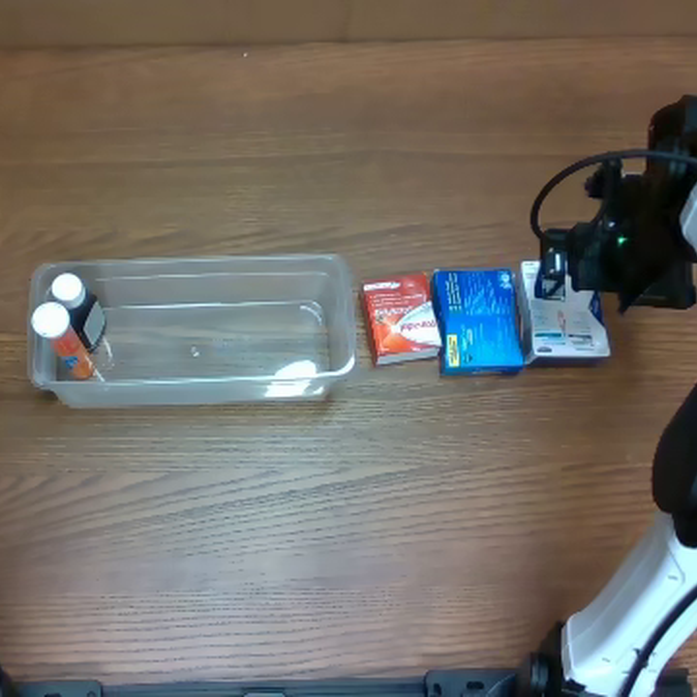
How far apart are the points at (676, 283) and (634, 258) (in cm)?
7.8
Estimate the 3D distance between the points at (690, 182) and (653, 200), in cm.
4.3
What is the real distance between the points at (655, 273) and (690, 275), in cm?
9.1
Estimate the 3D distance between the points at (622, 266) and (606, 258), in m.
0.02
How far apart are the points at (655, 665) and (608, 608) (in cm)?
5.0
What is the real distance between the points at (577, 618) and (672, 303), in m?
0.32
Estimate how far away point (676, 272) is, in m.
0.81
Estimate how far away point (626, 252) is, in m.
0.76
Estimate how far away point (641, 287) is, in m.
0.80
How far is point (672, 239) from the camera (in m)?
0.71
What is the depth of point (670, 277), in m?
0.81
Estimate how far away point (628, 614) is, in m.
0.61
